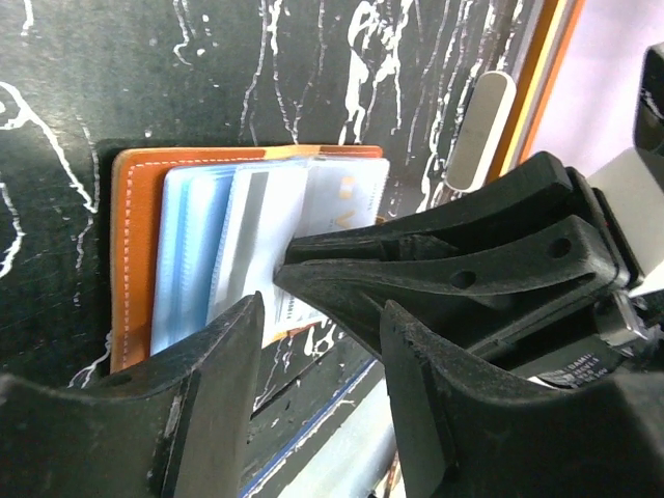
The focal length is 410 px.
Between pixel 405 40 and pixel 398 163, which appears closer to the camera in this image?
pixel 405 40

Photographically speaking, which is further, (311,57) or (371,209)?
(371,209)

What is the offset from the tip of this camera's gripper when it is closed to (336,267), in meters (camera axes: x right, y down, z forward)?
(0.007, -0.013, 0.020)

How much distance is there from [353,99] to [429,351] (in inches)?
5.76

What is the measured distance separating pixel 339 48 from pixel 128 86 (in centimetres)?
10.1

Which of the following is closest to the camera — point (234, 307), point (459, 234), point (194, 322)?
point (234, 307)

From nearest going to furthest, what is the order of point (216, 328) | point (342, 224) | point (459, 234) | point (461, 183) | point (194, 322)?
point (216, 328)
point (194, 322)
point (459, 234)
point (342, 224)
point (461, 183)

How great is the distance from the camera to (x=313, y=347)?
10.79 inches

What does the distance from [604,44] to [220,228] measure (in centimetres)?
65.7

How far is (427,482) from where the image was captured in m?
0.076

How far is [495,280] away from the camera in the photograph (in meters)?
0.140

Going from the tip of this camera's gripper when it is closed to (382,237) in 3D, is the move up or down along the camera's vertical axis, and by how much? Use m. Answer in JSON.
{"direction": "up", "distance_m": 0.025}

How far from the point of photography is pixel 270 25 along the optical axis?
139 millimetres

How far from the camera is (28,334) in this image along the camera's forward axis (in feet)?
0.356

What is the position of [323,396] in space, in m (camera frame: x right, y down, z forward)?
(-0.001, 0.118, 0.330)

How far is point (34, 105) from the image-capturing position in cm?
9.1

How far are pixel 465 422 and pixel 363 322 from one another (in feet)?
0.431

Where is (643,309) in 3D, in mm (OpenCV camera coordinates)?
(134, 24, 169)

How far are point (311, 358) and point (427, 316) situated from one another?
0.408 ft

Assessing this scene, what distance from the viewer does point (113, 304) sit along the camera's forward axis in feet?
0.397

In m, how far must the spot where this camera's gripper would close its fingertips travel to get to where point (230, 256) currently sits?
0.037

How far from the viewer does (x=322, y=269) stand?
0.171 meters

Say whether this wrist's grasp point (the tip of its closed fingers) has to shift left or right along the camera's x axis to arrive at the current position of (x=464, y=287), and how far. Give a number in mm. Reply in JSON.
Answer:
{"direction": "right", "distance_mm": 52}

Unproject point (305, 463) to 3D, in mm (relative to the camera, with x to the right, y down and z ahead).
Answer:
(-16, 183, 350)

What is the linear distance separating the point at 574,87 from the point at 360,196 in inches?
21.72

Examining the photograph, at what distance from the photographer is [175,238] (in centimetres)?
12.6

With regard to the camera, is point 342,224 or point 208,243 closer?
point 208,243
